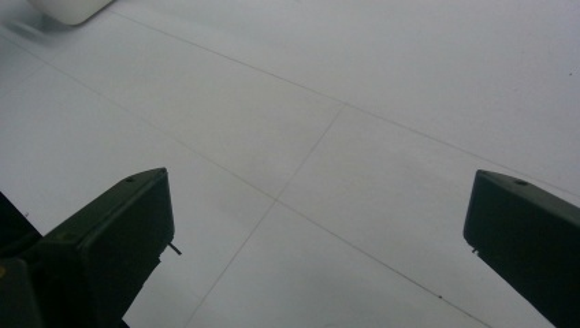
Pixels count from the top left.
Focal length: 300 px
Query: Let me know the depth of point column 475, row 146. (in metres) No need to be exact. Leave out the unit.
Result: 0.20
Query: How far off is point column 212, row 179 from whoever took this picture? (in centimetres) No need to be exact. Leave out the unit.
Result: 21
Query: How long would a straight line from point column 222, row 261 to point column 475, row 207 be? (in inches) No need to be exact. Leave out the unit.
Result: 6
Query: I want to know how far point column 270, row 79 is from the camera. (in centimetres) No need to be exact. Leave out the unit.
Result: 25
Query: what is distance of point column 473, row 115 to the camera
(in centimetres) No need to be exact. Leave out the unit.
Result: 21
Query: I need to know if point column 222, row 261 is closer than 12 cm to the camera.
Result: No
